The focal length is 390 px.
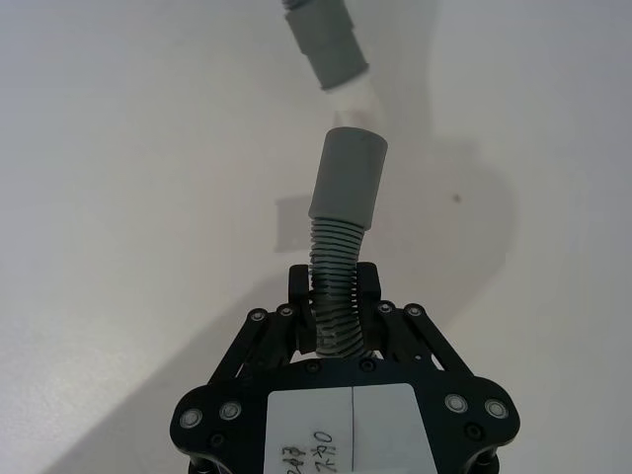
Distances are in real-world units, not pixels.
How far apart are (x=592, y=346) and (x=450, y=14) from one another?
0.732 ft

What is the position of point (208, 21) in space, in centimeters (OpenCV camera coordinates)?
(-5.8, -11.4, 20.3)

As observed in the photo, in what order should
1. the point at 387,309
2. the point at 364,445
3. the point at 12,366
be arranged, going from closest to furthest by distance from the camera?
1. the point at 364,445
2. the point at 387,309
3. the point at 12,366

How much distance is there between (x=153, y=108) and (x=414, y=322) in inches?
6.74

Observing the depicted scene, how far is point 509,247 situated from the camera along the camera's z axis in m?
0.236

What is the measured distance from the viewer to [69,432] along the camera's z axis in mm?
203

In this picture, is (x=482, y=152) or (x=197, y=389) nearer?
(x=197, y=389)

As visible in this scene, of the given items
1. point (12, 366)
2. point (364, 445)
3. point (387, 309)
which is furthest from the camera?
point (12, 366)

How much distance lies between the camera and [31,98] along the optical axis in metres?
0.195

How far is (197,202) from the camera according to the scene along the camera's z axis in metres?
0.210

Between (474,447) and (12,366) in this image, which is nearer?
(474,447)

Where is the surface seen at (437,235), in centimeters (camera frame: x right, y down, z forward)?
(7.1, -0.1, 22.9)

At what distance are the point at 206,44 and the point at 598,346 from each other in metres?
0.292

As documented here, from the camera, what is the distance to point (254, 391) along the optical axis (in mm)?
108

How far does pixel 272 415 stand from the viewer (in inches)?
3.95

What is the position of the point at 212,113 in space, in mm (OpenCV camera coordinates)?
(-57, -67, 210)

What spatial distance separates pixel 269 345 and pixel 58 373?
13.8 centimetres

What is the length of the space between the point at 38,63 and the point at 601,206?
333 millimetres

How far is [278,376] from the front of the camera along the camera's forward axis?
0.113 meters

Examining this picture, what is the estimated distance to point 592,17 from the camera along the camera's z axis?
0.250m

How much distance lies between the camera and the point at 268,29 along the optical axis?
0.686ft

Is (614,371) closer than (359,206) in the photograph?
No

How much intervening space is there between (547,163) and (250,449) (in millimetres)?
239
